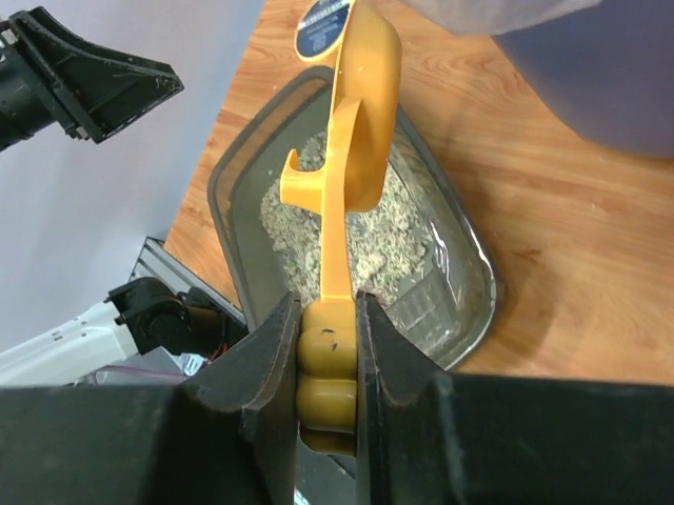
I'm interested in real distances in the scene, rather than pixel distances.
Q1. distance pixel column 296, row 68 and pixel column 444, row 226
A1. 42.7 centimetres.

Q2. distance pixel column 61, row 95 and pixel column 26, row 314
A2. 55.5 centimetres.

Q3. distance pixel column 47, row 288 and pixel column 618, row 156
A3. 82.6 centimetres.

Q4. whats closer to the camera pixel column 47, row 288 or pixel column 618, row 156
A4. Pixel column 618, row 156.

Q5. Could you estimate how far pixel column 296, row 68 is from the camera?
A5. 67.1 centimetres.

Q6. Which is at a greater distance from the camera, pixel column 444, row 226 or pixel column 491, row 133?
A6. Pixel column 491, row 133.

